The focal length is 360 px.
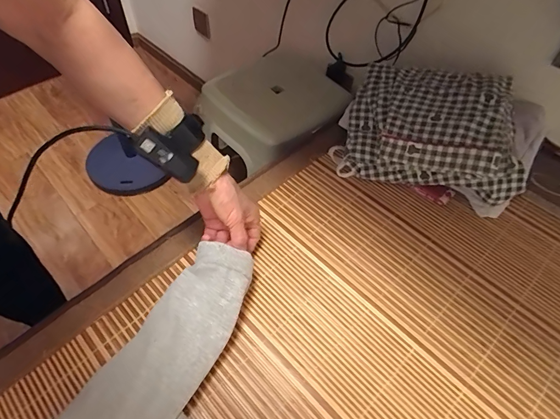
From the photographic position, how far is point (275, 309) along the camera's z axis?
49.3 cm

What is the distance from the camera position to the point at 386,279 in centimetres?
52.8

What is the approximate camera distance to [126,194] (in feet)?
3.838

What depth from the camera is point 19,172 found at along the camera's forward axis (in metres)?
1.226

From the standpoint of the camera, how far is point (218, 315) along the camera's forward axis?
0.448 metres

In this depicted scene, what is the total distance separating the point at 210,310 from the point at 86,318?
0.573 ft

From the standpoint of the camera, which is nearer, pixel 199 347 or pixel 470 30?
pixel 199 347

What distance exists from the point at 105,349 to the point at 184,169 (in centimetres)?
25.8

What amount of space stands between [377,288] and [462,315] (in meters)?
0.121

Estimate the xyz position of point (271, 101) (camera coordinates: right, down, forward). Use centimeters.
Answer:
(-2.0, -24.8, 81.9)

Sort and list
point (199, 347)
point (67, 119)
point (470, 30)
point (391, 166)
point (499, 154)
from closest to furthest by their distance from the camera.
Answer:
point (199, 347) → point (499, 154) → point (391, 166) → point (470, 30) → point (67, 119)

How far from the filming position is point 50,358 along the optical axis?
0.446 meters

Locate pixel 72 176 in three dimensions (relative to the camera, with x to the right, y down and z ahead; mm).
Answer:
(-705, -113, 1208)

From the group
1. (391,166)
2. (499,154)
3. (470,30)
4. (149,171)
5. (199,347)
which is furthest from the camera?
(149,171)

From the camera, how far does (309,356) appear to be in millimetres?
459

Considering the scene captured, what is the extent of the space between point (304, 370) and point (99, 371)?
9.90 inches

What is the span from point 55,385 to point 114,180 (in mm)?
842

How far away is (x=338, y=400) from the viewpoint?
43.0 centimetres

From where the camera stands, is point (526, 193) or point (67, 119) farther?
point (67, 119)

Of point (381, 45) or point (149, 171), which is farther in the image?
point (149, 171)

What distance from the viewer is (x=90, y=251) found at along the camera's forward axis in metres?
1.063

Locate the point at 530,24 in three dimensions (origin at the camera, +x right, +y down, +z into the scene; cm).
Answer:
(43.4, -32.2, 61.9)

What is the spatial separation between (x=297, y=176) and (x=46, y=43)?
406 mm
